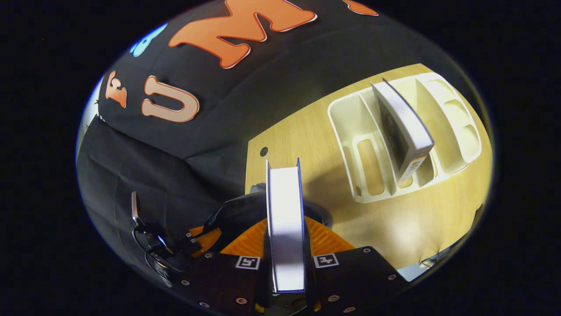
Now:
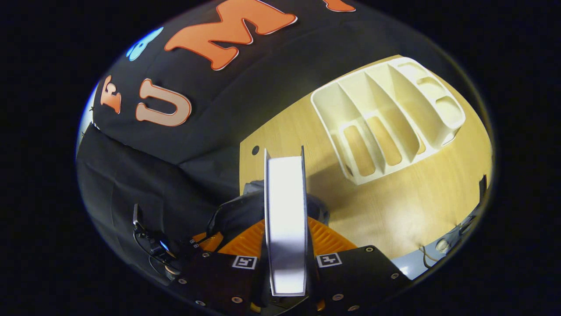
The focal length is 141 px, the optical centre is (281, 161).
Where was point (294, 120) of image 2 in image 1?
[306, 124]
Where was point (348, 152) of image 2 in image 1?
[358, 166]
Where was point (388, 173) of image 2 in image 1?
[396, 194]
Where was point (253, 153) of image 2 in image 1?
[261, 155]
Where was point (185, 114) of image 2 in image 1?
[192, 111]
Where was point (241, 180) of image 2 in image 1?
[247, 180]
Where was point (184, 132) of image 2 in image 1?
[191, 128]
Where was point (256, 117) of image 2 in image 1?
[266, 117]
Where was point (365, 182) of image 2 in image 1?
[372, 201]
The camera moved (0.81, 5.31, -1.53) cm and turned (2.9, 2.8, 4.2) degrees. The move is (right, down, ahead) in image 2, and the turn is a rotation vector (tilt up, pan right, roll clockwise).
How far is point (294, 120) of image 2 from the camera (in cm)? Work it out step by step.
Match in image 1: (306, 124)
Lens distortion: too large to triangulate
Estimated depth ≈ 61.6 cm
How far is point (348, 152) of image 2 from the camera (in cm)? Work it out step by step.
Match in image 1: (358, 166)
Lens distortion: too large to triangulate
Estimated depth ≈ 39.5 cm
